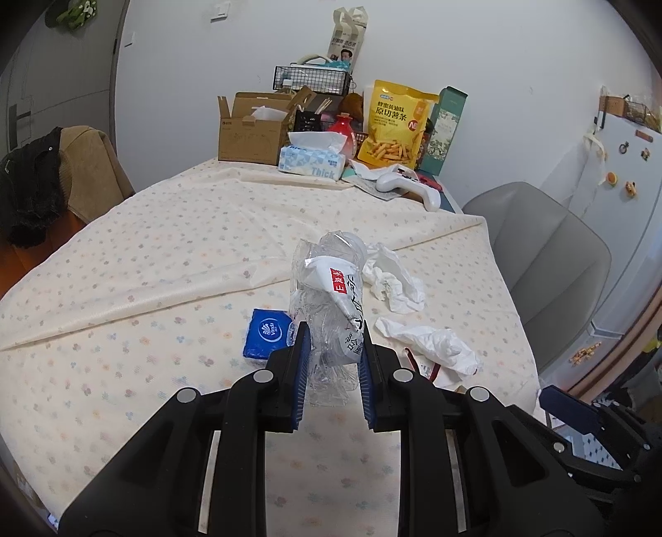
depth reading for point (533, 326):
46 centimetres
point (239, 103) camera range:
55 centimetres
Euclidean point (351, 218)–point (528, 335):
51 centimetres
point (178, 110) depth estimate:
94 centimetres
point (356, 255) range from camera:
13 centimetres
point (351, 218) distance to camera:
41 centimetres
